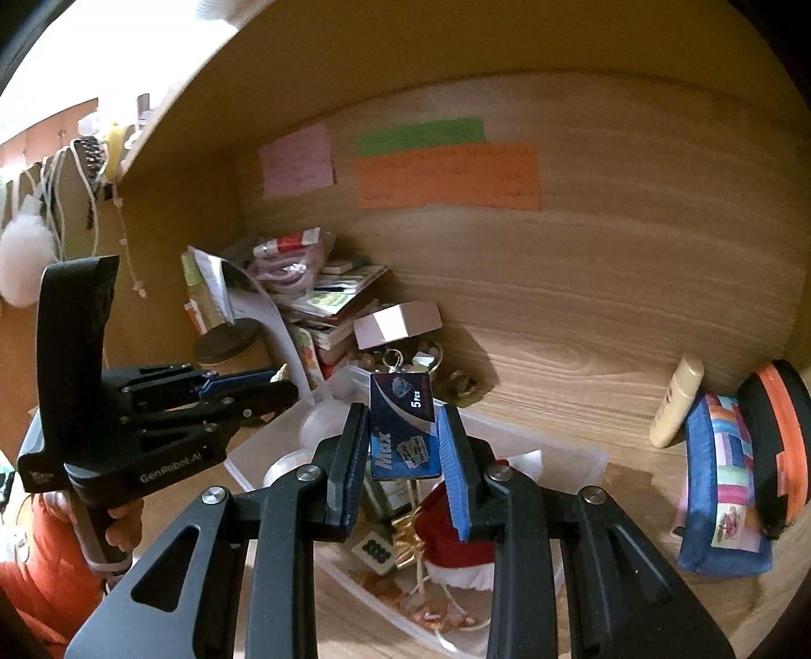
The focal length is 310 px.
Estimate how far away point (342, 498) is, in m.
0.07
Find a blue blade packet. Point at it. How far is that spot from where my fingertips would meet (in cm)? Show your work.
Where the fingertips would meet: pixel (404, 422), depth ≈ 12.9 cm
Blue blade packet: pixel (404, 444), depth ≈ 11.8 cm
Forward = object depth − fingertip depth = 11.8 − 12.9 = -1.1 cm
Right of the fingertips ≈ 0.0 cm
Down from the fingertips ≈ 0.6 cm
Distance = √(forward² + right² + down²) = √((-1.1)² + 0.0² + 0.6²) = 1.3 cm
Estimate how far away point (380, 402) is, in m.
0.12
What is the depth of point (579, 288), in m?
0.26
